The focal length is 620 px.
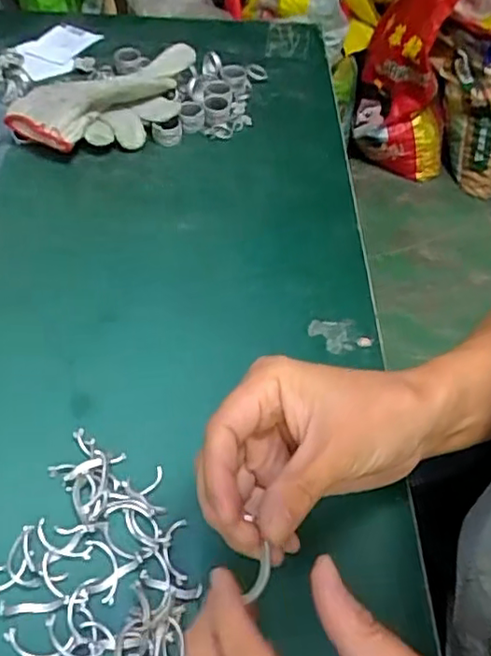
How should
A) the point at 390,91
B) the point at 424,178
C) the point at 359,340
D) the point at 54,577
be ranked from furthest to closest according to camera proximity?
the point at 424,178
the point at 390,91
the point at 359,340
the point at 54,577

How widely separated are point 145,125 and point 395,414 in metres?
0.421

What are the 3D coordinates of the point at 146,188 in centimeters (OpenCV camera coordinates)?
(-8.8, -12.4, 54.4)

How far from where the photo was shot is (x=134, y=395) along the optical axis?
1.335ft

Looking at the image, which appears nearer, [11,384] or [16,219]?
[11,384]

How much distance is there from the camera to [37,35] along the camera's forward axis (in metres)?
0.682

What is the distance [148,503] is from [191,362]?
10.7 cm

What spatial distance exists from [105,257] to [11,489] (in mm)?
200

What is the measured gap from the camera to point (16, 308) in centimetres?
45.1

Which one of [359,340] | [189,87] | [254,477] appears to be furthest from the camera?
[189,87]

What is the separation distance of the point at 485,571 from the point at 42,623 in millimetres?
240

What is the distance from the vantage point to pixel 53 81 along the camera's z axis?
2.065ft

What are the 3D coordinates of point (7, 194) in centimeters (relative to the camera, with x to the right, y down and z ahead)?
(-20.6, -11.5, 52.7)

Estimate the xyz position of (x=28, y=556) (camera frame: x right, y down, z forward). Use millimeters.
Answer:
(-119, 125, 333)

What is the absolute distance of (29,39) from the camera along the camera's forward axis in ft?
2.206

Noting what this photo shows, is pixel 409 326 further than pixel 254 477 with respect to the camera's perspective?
Yes

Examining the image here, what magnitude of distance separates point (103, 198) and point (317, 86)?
0.889 feet

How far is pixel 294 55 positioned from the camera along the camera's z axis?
704mm

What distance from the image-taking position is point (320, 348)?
0.445 meters

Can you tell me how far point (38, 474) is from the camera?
368mm

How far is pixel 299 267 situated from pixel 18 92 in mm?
337

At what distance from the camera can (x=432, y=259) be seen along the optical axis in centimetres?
159.7

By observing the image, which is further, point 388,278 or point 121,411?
point 388,278
